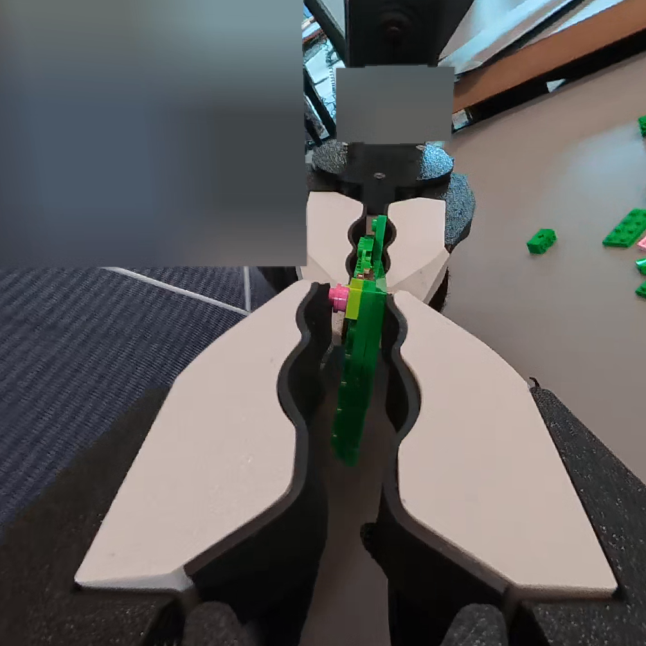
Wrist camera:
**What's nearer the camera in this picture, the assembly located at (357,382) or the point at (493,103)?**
the assembly located at (357,382)

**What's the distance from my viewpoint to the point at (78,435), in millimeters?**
189 millimeters

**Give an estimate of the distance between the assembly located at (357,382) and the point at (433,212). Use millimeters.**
123 millimeters

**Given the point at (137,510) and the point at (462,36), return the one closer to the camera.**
the point at (137,510)

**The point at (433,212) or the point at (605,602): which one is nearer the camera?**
the point at (605,602)

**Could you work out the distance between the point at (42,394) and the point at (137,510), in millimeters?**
135 millimeters

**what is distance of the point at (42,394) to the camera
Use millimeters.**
185 millimeters

